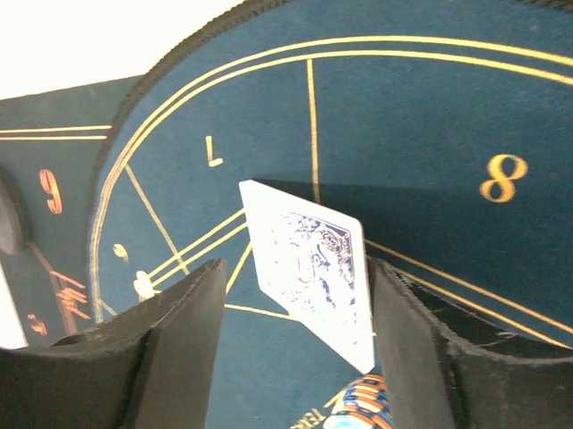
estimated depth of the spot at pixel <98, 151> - 0.295 m.
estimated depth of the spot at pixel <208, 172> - 0.216 m.
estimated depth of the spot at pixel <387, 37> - 0.134 m.
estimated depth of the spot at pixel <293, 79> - 0.163 m.
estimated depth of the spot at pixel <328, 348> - 0.201 m.
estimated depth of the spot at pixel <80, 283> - 0.397 m.
